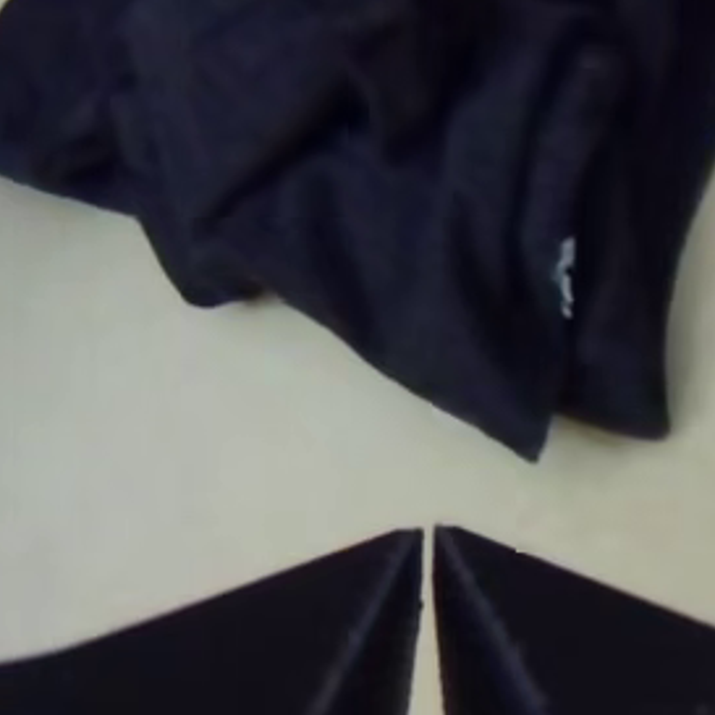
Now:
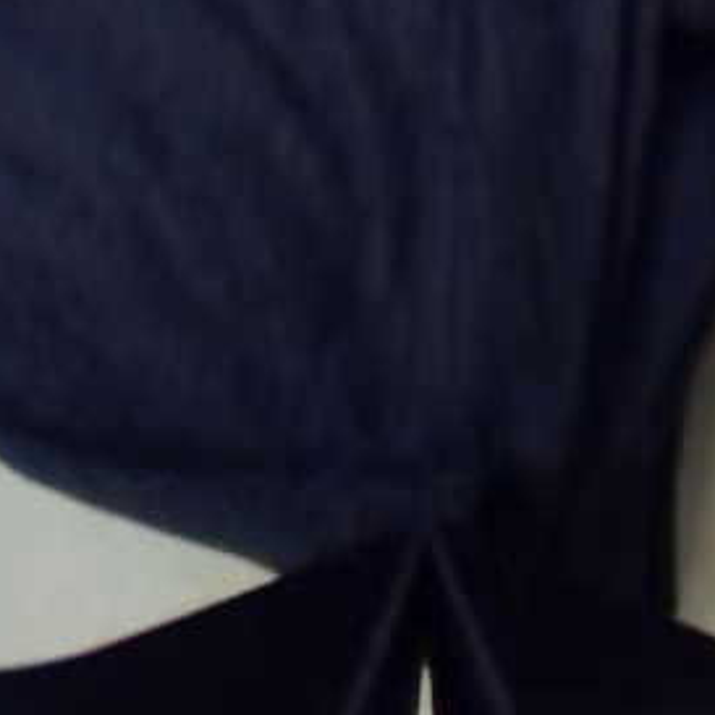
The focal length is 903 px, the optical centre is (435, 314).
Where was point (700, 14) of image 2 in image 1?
[667, 92]
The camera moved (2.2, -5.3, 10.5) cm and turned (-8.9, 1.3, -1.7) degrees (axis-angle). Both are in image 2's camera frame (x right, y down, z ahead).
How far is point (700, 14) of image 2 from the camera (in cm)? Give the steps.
In image 1: (667, 92)
Lens distortion: too large to triangulate
Depth by eye ≈ 13.4 cm
